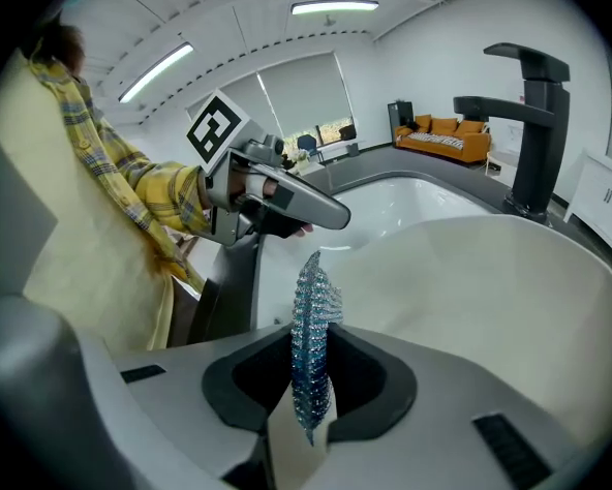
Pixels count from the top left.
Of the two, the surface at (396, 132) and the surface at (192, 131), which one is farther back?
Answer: The surface at (396, 132).
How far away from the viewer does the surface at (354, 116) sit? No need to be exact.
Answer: 9 ft.
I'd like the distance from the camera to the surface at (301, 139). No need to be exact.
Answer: 9 ft.
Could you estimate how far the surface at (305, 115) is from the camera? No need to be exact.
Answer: 9 ft.
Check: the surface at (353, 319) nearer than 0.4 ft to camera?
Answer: No.
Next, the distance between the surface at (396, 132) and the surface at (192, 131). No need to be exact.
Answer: 12 ft.
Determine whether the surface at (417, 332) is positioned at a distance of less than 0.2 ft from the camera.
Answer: No.
